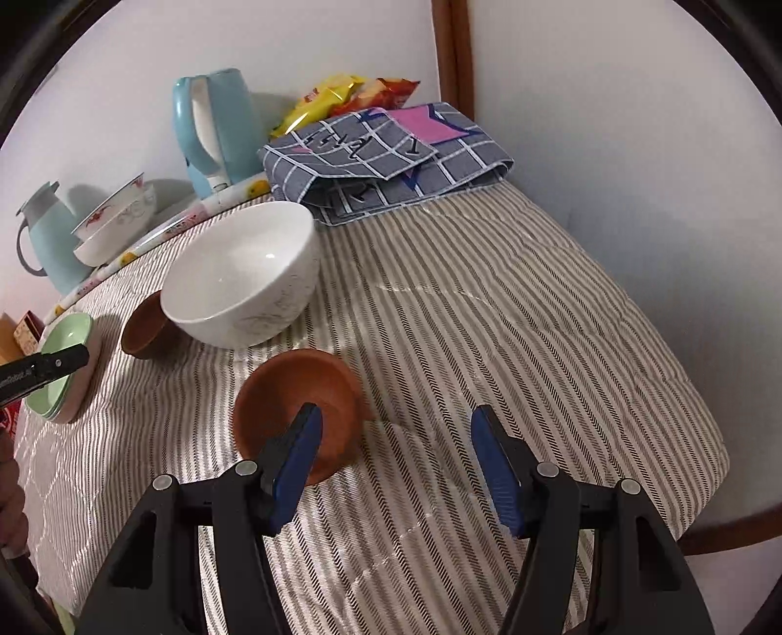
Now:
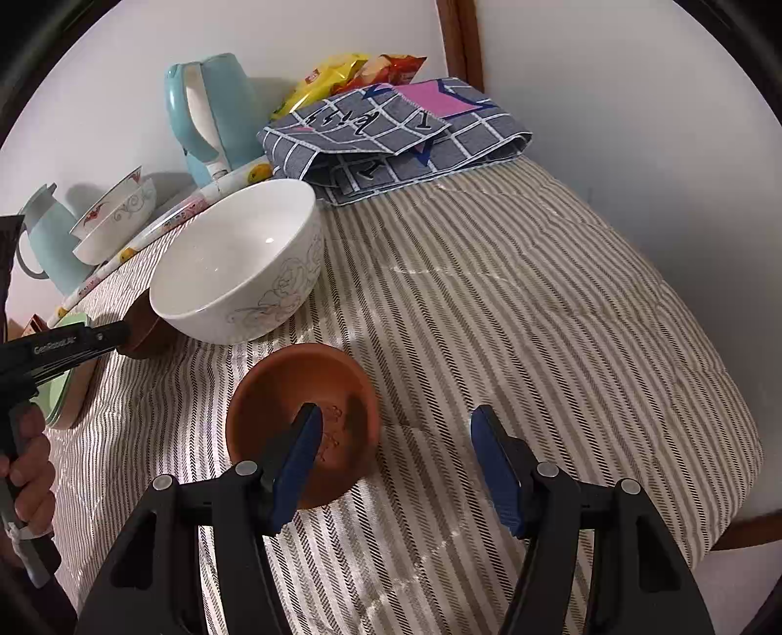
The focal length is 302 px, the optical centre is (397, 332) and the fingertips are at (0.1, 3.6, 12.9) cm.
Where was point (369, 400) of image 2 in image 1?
[356, 399]
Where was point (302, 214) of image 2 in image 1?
[301, 236]
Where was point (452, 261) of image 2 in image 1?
[432, 280]
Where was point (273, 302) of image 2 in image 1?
[275, 312]
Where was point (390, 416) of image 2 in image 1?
[374, 413]
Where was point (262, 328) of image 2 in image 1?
[263, 335]
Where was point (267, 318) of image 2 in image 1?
[268, 326]
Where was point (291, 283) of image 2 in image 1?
[290, 296]
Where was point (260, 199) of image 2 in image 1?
[262, 219]
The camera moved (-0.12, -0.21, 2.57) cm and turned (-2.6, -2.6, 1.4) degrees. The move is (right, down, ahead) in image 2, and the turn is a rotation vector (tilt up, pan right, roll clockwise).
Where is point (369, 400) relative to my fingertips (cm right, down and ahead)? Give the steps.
Match in image 1: (356, 399)
Lens distortion: too large to triangulate
Estimated depth ≈ 11.6 cm
Right of the camera = (x - centre x) · depth / focal length = (369 - 397) · 11.6 / 302 = -1.1 cm
Down from the camera = (y - centre y) · depth / focal length = (400 - 332) · 11.6 / 302 = 2.6 cm
Offset = (right, down, depth) - fingertips = (-1.1, 2.6, 11.6) - (0.1, 3.6, 12.9) = (-1.2, -1.0, -1.3) cm
Is that point where the fingertips would close? maybe
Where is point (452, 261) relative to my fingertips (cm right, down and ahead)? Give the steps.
Match in image 1: (432, 280)
Lens distortion: small
Without the rotation = (432, 280) rotated by (2.6, 2.6, -1.4) degrees = (445, 264)
Shift in x = 445 - 452 = -7 px, too small to triangulate
Estimated depth ≈ 19.2 cm
Right of the camera ≈ 3.6 cm
Down from the camera ≈ -4.7 cm
Offset = (right, down, depth) - fingertips = (3.6, -4.7, 19.2) - (0.1, 3.6, 12.9) = (3.5, -8.3, 6.3) cm
Is that point where the fingertips would close? no
